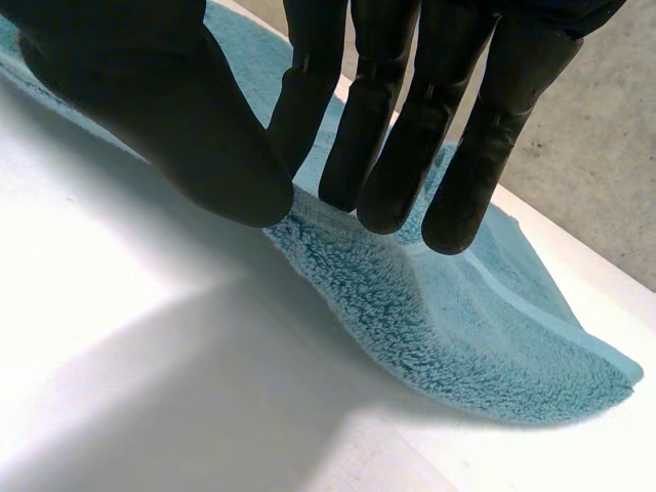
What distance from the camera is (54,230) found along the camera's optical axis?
0.581 ft

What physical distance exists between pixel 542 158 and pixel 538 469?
51.4 centimetres

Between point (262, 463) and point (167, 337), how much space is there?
0.061 meters

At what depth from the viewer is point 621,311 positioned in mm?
431

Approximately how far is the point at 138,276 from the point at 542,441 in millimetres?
216

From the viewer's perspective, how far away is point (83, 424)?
131 mm

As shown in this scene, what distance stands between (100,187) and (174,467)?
5.55 inches

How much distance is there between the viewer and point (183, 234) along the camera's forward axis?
205 mm

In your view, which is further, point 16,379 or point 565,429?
point 565,429

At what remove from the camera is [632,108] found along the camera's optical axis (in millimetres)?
524

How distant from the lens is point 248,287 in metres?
0.197

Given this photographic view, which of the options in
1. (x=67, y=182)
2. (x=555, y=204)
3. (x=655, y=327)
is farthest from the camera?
(x=555, y=204)

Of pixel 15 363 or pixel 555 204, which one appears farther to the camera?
pixel 555 204

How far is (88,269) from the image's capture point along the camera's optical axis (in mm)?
171

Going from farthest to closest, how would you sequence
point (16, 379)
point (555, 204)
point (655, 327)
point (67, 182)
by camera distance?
point (555, 204)
point (655, 327)
point (67, 182)
point (16, 379)

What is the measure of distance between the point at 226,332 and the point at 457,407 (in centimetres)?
11.9

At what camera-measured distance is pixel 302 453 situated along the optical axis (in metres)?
0.151

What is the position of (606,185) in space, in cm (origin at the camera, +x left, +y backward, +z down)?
(-39.5, -56.1, -8.1)

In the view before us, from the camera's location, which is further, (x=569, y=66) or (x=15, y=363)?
(x=569, y=66)

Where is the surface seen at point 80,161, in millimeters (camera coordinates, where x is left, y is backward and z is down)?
(128, -211, -43)

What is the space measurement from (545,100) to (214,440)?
2.038ft

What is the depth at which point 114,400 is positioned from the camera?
14.0cm

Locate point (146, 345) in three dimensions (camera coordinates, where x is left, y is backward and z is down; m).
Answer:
(0.070, -0.158, 0.040)
